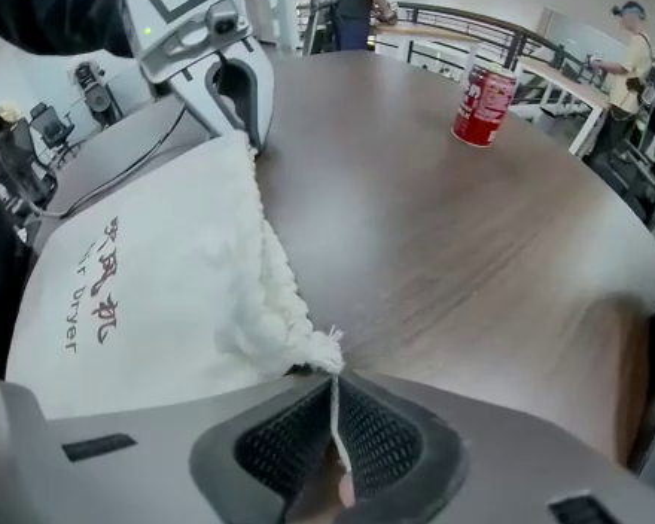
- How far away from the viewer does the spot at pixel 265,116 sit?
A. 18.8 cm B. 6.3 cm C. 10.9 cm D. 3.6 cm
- A
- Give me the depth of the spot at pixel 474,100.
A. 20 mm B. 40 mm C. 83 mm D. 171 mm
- D
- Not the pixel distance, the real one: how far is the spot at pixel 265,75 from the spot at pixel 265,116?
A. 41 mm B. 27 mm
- A
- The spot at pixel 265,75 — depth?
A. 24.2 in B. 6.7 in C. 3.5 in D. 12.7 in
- B
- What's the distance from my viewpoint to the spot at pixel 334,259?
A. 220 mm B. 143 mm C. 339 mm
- B
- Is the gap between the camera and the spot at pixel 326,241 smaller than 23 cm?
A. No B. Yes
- B
